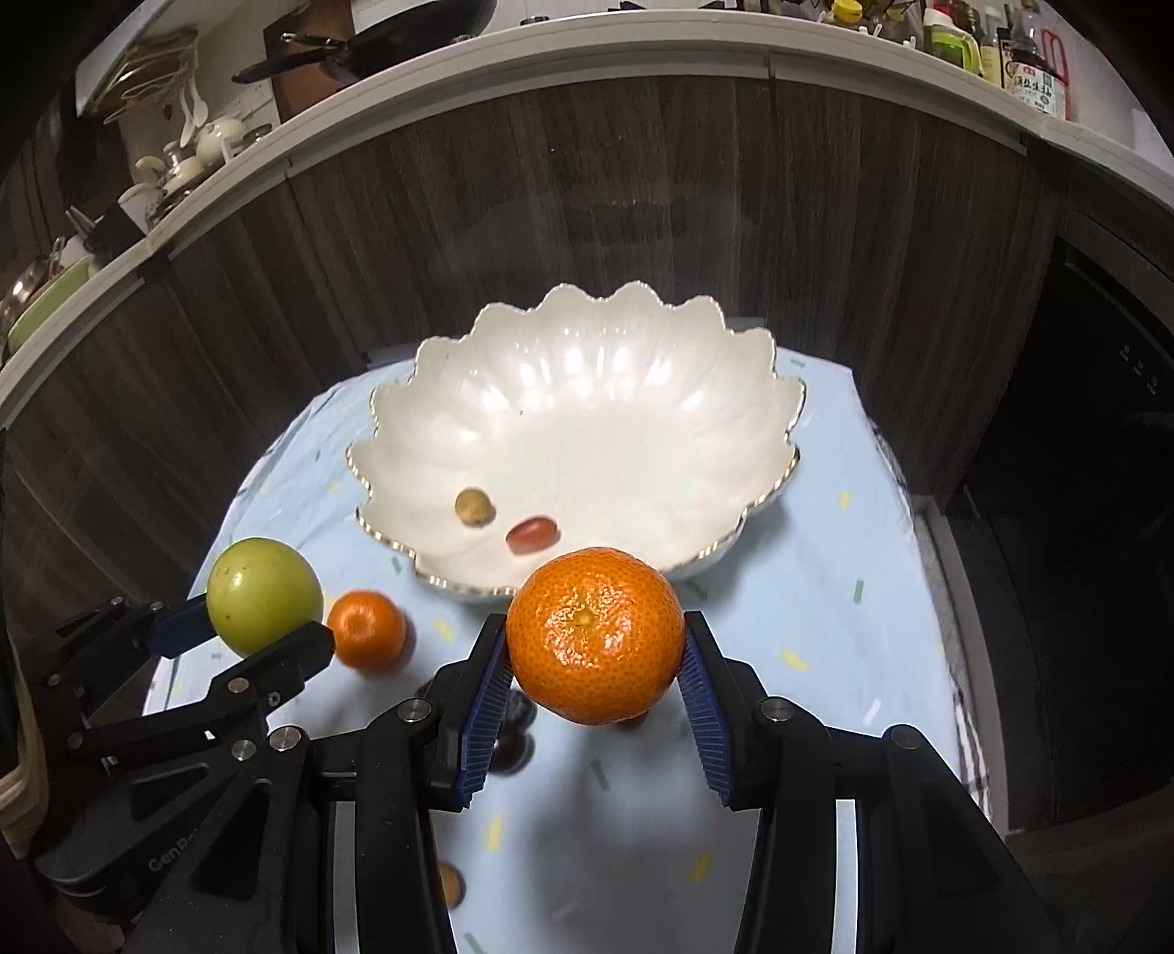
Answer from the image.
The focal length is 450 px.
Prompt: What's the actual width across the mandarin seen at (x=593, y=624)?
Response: 1.7 inches

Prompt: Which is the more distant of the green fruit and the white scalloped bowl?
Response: the white scalloped bowl

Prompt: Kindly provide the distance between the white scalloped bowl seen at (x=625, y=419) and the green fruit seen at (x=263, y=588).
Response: 10.6 inches

